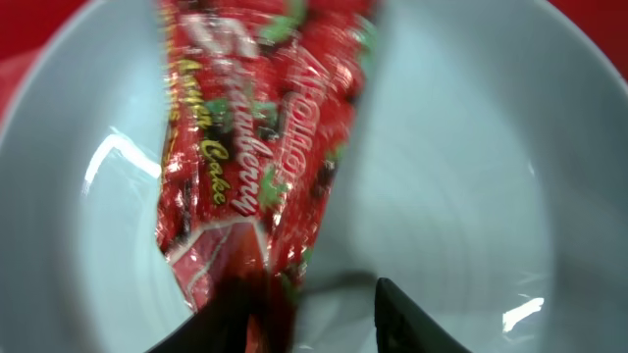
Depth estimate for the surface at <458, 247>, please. 89 mm
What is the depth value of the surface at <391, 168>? 89 mm
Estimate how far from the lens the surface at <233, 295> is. 79 mm
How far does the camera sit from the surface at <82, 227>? 97 mm
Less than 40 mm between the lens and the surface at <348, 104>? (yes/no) no
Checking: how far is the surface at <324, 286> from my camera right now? 96 mm
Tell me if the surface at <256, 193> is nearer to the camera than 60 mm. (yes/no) no
